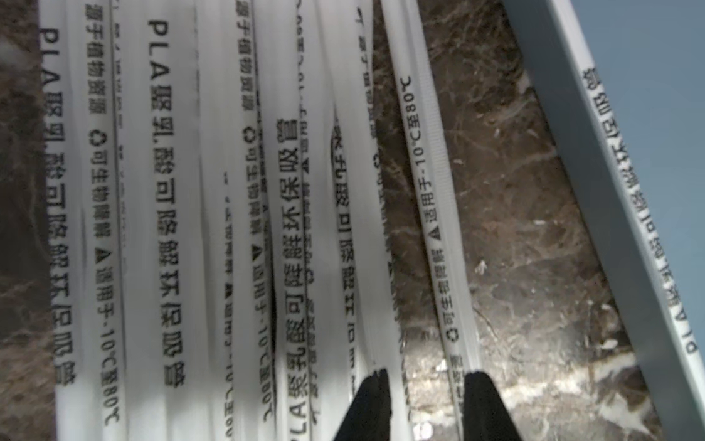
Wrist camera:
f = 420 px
Prompt: From the camera's point of view, is the spot at (x=369, y=293) more than 7 inches away?
Response: No.

Prompt: What's the distance from my viewpoint to the spot at (x=443, y=267), in inches? Just the number.
Response: 5.0

Prompt: Along the viewing direction, how far away is the spot at (x=86, y=233), in inches? Just the number.
Response: 5.1

Prompt: how far away is the spot at (x=394, y=312) from the camera in this shot
I need it in inches. Just the number.
Response: 5.1

Prompt: Distance of the spot at (x=283, y=382) relative to the spot at (x=375, y=157), in inches? Just the number.
Response: 2.6

Prompt: What is the distance between the spot at (x=443, y=267) and the spot at (x=394, y=312), measured point to point, in inches? Just the number.
Response: 0.8

